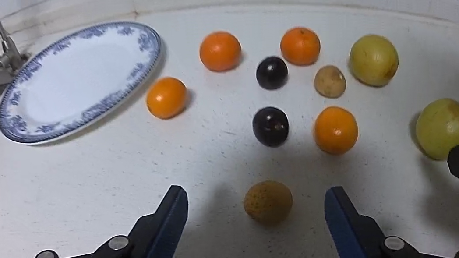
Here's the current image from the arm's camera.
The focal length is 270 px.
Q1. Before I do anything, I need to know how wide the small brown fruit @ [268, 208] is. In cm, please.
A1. about 2.8 cm

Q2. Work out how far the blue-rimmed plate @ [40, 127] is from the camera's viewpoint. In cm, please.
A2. about 19.6 cm

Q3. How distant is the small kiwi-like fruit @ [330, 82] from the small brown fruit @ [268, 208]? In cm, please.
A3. about 12.7 cm

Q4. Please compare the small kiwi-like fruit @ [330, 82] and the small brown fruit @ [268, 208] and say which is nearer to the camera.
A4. the small brown fruit

